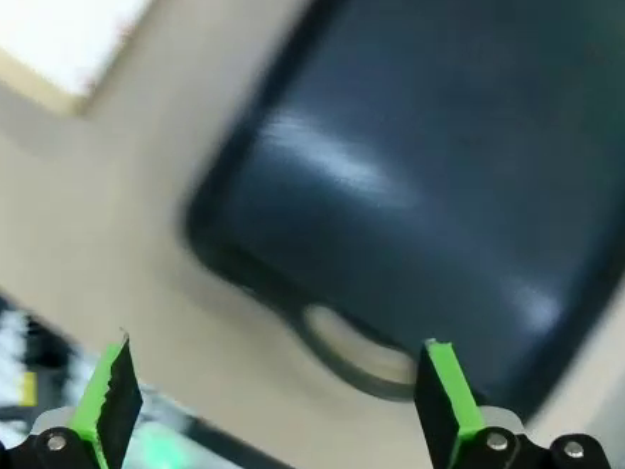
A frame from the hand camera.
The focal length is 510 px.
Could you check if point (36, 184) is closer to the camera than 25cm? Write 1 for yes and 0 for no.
0
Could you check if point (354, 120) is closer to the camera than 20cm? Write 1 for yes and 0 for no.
0
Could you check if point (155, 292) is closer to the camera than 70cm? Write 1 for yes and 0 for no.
1
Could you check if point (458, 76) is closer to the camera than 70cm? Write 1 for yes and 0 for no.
1
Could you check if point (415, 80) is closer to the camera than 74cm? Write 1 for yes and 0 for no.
1
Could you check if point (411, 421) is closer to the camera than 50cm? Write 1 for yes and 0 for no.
1
